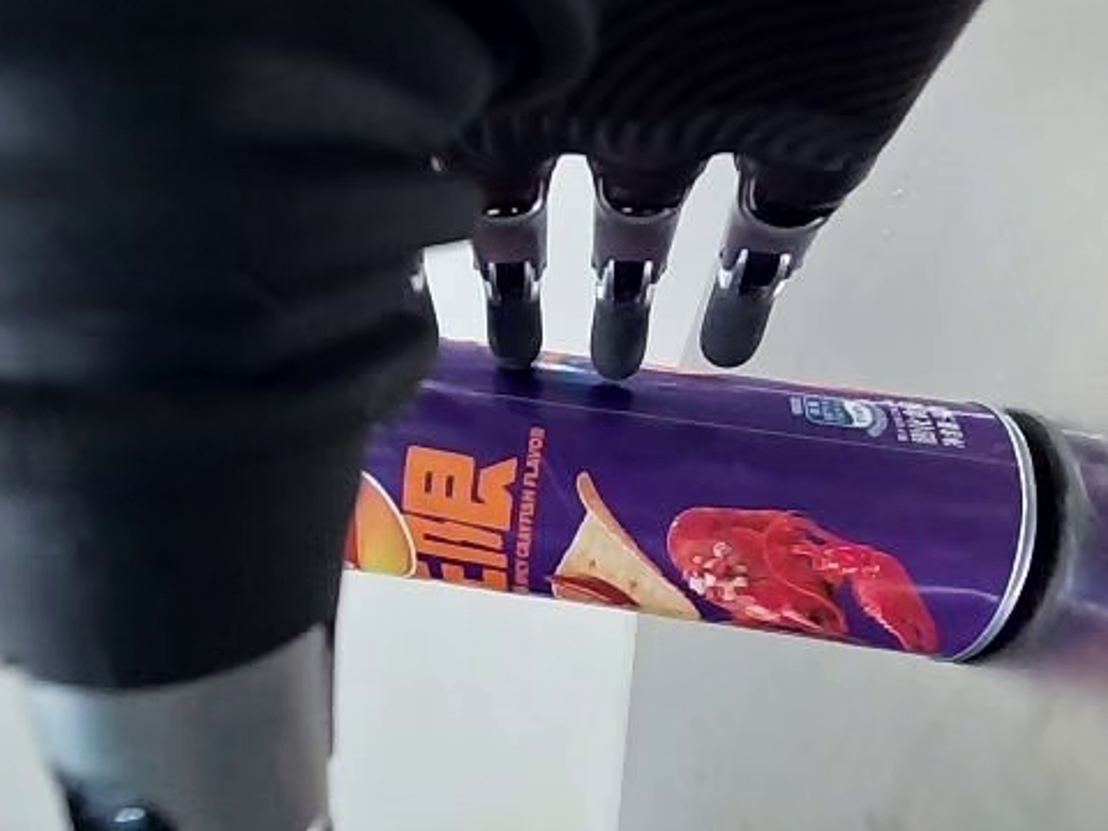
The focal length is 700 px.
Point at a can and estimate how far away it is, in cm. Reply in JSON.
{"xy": [772, 506], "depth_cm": 15.2}
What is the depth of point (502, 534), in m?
0.156
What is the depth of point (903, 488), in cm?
15.2
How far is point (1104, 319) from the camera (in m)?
0.157
